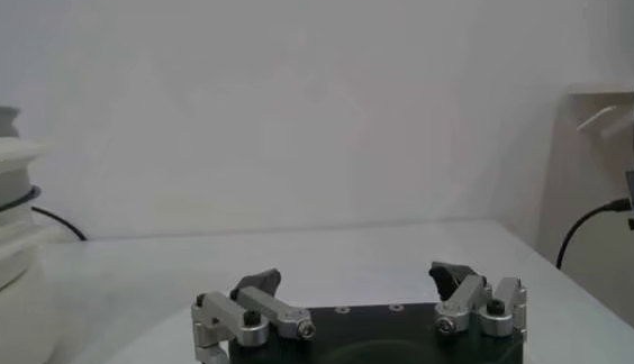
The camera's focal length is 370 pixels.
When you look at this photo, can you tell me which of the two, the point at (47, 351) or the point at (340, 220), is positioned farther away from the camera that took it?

the point at (340, 220)

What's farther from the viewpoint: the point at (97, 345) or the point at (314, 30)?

the point at (314, 30)

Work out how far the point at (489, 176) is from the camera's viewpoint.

594 millimetres

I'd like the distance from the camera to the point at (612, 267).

573 millimetres

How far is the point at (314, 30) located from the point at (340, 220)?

307 millimetres

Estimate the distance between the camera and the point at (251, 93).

599 millimetres

